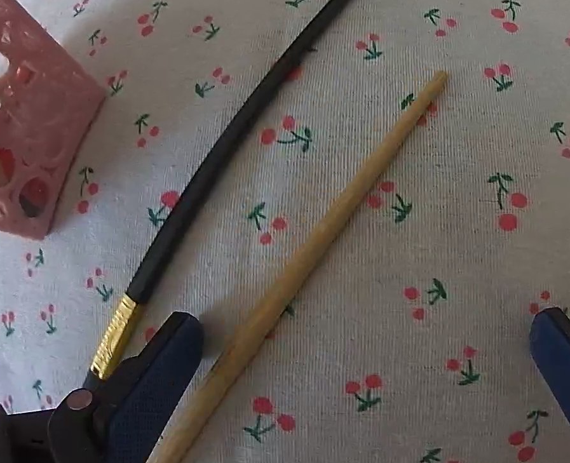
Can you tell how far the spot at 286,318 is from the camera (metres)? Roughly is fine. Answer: 0.11
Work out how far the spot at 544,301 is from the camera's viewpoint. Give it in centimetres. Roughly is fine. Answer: 10
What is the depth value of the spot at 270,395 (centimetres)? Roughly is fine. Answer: 11
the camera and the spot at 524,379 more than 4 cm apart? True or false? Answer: true
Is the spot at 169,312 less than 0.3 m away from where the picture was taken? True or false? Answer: true
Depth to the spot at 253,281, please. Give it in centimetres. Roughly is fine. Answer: 12
